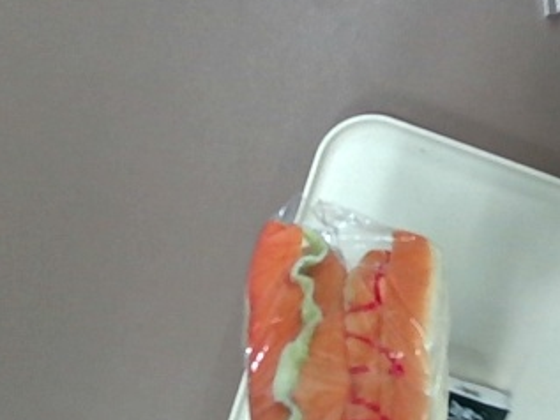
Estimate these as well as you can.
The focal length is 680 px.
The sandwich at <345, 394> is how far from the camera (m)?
0.119 meters

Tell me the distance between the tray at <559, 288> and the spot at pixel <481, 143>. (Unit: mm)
102 millimeters

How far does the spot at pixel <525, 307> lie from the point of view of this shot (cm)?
40.3 centimeters

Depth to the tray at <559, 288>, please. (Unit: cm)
39.7 centimeters

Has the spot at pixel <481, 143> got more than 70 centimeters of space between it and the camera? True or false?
false

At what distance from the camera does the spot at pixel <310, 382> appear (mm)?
122 millimeters

